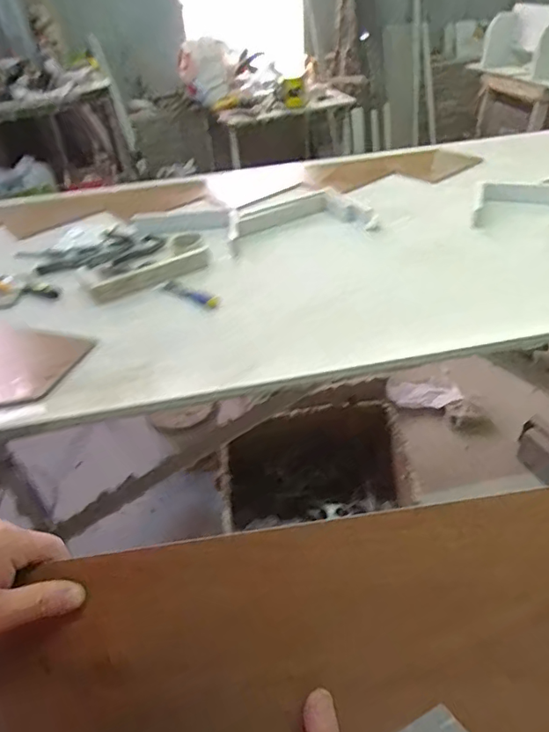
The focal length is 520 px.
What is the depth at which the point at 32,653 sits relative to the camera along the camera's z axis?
396 mm

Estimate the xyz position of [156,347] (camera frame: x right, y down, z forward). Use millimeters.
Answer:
(-243, -37, 1058)

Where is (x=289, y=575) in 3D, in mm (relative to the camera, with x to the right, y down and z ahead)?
(11, 154, 379)

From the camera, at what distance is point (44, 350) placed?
44.26 inches

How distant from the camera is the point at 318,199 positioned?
1.53m

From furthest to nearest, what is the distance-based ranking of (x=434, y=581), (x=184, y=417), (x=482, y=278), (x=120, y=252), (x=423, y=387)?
(x=423, y=387) > (x=184, y=417) > (x=120, y=252) > (x=482, y=278) > (x=434, y=581)

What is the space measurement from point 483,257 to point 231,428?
30.48 inches

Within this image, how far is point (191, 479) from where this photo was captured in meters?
1.83

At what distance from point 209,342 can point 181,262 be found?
328 millimetres

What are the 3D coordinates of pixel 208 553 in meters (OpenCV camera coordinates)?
(-0.048, 0.136, 0.374)

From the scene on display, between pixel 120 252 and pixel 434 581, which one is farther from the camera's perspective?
pixel 120 252

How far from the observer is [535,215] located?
53.57 inches

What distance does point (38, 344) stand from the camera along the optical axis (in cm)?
114.6

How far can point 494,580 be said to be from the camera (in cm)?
36.8

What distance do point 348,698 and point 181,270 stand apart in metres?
1.10

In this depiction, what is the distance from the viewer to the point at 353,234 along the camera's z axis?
4.632ft

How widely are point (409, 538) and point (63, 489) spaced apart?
1.91m

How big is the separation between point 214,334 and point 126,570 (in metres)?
0.75

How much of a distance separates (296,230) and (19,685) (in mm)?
1229

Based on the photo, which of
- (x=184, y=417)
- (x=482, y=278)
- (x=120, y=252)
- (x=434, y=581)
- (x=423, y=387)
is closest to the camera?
(x=434, y=581)

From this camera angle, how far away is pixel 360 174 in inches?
71.53

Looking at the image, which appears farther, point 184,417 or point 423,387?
point 423,387

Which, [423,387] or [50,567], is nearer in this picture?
[50,567]
